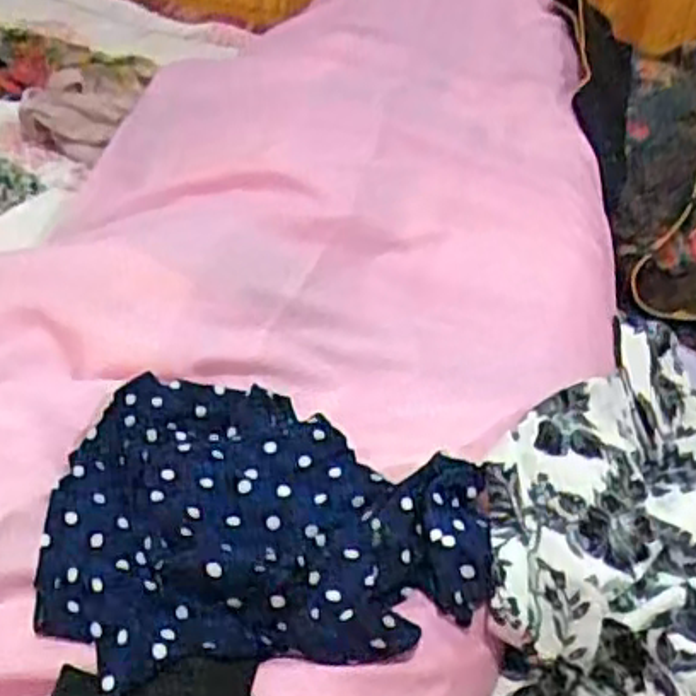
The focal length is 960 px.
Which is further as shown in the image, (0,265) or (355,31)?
(355,31)

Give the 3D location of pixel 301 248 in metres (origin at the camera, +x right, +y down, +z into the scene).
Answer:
(-0.041, -0.086, 0.835)

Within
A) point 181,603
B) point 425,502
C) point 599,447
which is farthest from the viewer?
point 599,447

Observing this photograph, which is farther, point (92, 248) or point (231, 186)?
point (231, 186)

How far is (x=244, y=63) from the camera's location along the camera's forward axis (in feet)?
3.98

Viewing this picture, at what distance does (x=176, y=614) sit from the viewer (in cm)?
55.3

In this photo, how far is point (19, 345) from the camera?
0.75 metres

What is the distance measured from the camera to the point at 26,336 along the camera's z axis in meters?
0.76

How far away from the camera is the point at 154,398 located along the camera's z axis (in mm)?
701

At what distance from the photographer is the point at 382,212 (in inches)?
35.61

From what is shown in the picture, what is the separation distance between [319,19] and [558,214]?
1.521 feet

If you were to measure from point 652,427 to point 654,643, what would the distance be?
0.797 feet

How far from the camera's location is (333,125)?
1052 mm

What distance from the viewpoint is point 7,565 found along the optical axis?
560 millimetres

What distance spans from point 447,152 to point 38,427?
1.838 ft

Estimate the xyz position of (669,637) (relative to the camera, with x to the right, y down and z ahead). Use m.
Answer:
(0.211, 0.190, 0.635)

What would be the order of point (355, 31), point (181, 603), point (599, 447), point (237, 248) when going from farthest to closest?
1. point (355, 31)
2. point (237, 248)
3. point (599, 447)
4. point (181, 603)

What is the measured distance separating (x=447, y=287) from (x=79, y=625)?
18.97 inches

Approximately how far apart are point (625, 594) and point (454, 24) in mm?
755

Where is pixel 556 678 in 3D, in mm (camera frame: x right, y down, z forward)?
(129, 204, 592)

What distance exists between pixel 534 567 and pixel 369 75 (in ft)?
2.37

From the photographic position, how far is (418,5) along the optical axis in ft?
4.01

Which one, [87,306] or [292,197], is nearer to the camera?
[87,306]
